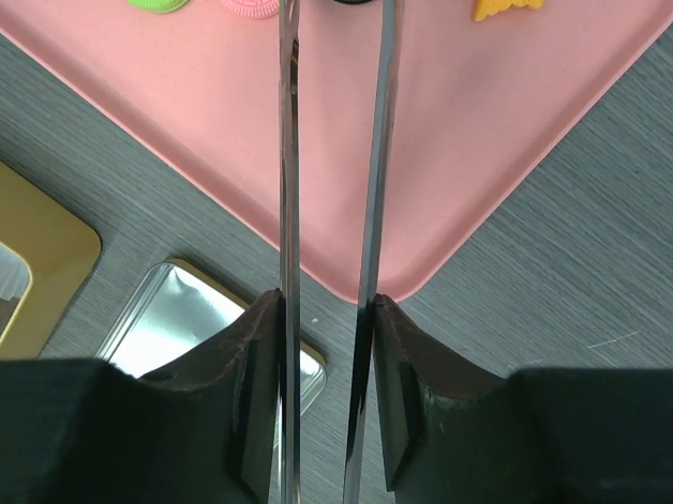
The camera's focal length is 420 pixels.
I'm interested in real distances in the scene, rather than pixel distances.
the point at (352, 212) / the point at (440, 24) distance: 3.9 inches
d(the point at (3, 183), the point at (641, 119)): 12.6 inches
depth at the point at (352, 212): 8.7 inches
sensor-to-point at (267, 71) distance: 8.1 inches
